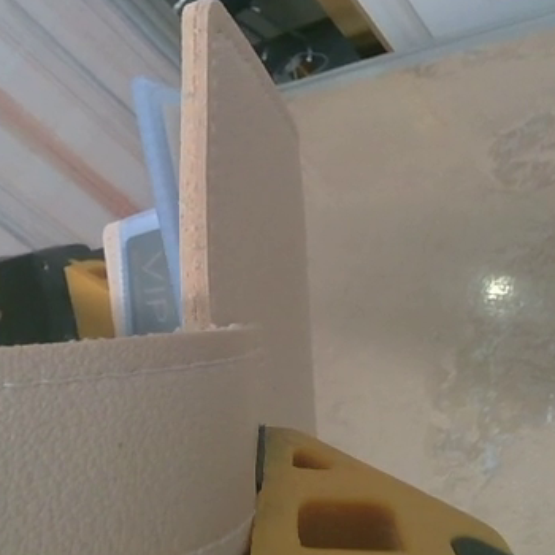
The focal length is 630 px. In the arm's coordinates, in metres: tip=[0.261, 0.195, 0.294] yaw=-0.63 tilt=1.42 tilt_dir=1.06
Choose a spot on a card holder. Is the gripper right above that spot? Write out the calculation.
Card holder: pixel (230, 195)
Going straight down, the gripper lands: below the image
Gap right in the image ≈ 0.016 m
Gap up in the image ≈ 0.033 m
Image right, in the arm's axes = (cos(yaw), sin(yaw)) = (cos(-0.63), sin(-0.63)) = (0.808, -0.589)
Image up, in the arm's axes = (-sin(yaw), cos(yaw)) = (0.589, 0.808)
Move = gap right × image right + gap up × image up = 0.016 × (0.808, -0.589) + 0.033 × (0.589, 0.808) = (0.032, 0.017) m
Goal = tip + move = (0.261, 0.195) + (0.032, 0.017) = (0.293, 0.212) m
Length of the move = √(0.032² + 0.017²) = 0.036 m
Lined up (within 0.02 m)? 0.036 ≥ 0.02, so no
